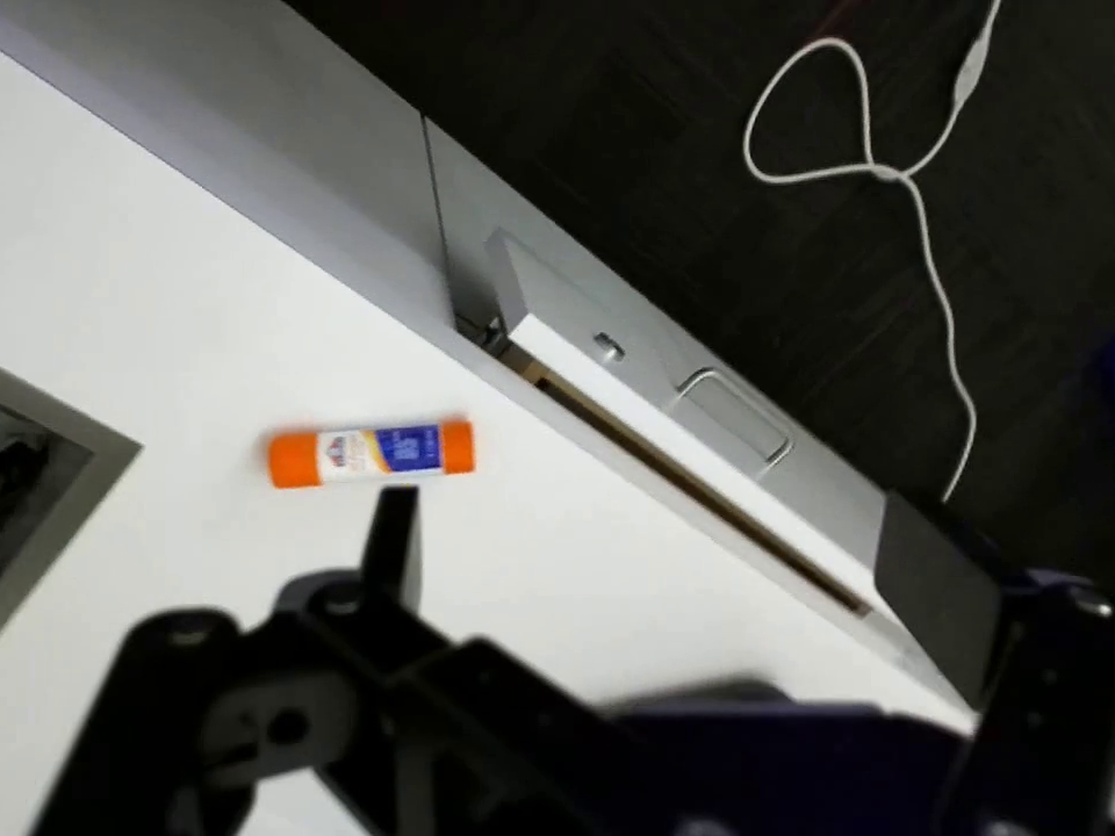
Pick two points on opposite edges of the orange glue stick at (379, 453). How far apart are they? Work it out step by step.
Physical size ≈ 10.7 cm
Edge pixels: (270, 462), (472, 447)
Size in the image = √((472 - 270)² + (462 - 447)²) = 203 px
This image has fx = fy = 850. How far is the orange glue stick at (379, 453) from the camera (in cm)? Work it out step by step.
Depth = focal length × physical size / size in the image = 850 × 10.7 / 203 = 44.8 cm
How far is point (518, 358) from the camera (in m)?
0.52
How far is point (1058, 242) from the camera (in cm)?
150.8
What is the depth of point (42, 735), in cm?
56.8
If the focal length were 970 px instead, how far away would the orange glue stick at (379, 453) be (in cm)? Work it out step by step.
Depth = focal length × physical size / size in the image = 970 × 10.7 / 203 = 51.1 cm
